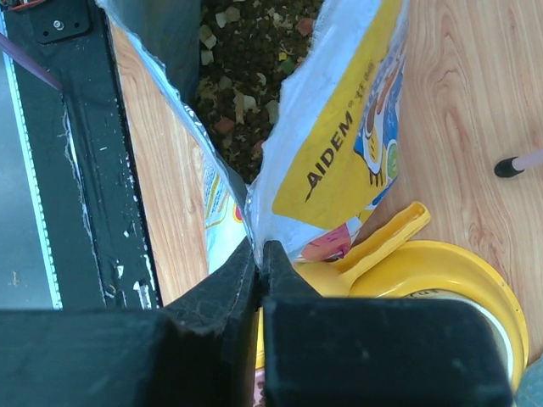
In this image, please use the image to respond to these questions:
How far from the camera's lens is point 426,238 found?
39.3cm

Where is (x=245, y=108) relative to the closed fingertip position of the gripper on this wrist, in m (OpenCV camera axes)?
(-0.025, -0.122, 0.255)

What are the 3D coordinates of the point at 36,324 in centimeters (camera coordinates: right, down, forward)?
(-2.1, 1.1, 3.3)

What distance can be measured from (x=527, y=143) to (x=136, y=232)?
0.45 metres

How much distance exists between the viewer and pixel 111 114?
431mm

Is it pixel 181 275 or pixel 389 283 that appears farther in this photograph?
pixel 181 275

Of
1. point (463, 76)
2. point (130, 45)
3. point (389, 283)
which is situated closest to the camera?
point (389, 283)

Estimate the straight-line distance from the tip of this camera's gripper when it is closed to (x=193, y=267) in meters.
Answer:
0.29

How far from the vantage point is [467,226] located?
1.274ft

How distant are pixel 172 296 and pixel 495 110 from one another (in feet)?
1.36

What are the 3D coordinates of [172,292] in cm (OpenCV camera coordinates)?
(-11.4, 10.4, 42.4)

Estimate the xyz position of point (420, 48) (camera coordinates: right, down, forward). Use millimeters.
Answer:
(163, -170, 393)

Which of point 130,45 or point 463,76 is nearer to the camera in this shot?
point 463,76

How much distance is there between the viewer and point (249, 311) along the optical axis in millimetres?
90

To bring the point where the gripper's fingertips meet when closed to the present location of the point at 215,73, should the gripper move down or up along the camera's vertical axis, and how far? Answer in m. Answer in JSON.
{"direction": "up", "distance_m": 0.163}

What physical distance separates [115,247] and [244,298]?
387mm

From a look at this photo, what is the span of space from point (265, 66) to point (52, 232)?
1.043 feet

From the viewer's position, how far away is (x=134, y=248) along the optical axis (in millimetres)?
429

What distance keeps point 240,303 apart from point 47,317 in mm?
53

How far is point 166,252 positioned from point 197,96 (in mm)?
182

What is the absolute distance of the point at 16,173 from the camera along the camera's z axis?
1.448 feet

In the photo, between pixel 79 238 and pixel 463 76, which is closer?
pixel 463 76

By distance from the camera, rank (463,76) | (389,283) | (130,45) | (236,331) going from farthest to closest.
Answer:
(130,45) → (463,76) → (389,283) → (236,331)

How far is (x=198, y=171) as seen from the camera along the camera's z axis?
0.42 metres

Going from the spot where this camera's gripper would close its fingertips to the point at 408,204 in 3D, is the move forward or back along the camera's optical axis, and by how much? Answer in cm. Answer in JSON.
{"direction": "forward", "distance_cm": 24.5}

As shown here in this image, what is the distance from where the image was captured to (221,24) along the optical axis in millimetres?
405

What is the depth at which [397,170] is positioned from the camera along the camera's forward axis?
0.39m
